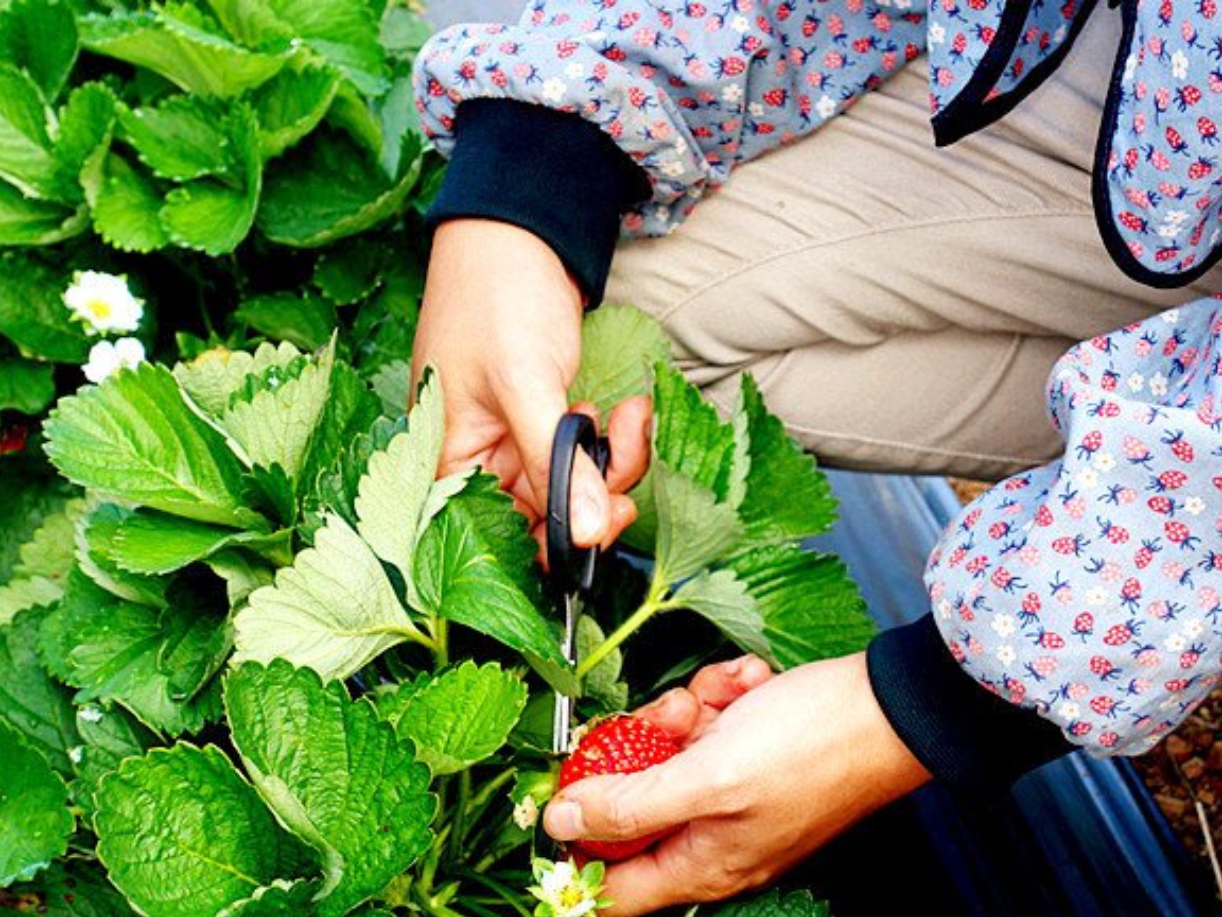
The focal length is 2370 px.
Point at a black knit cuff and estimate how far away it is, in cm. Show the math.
Location: (542, 181)
Edges: (457, 130), (618, 228)
Span in the image = √((618 - 457)² + (228 - 130)²) = 188 px
Real span ≈ 8.1 cm
Depth = focal length · real span / span in the image = 2370 · 8.1 / 188 = 102.1 cm
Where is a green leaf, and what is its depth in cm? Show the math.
Location: (332, 777)
Edges: (253, 665), (397, 873)
Span in the image = √((397 - 253)² + (873 - 665)²) = 253 px
Real span ≈ 8.7 cm
Depth = focal length · real span / span in the image = 2370 · 8.7 / 253 = 81.5 cm
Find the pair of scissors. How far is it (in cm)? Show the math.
Location: (565, 548)
Edges: (561, 752), (573, 412)
Span in the image = √((573 - 561)² + (752 - 412)²) = 340 px
Real span ≈ 13.1 cm
Depth = focal length · real span / span in the image = 2370 · 13.1 / 340 = 91.3 cm
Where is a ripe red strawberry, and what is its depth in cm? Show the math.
Location: (616, 758)
Edges: (601, 858), (626, 716)
Span in the image = √((626 - 601)² + (858 - 716)²) = 144 px
Real span ≈ 5.5 cm
Depth = focal length · real span / span in the image = 2370 · 5.5 / 144 = 90.5 cm
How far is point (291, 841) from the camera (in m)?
0.836
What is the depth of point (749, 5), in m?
1.025
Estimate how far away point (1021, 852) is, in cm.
108.8
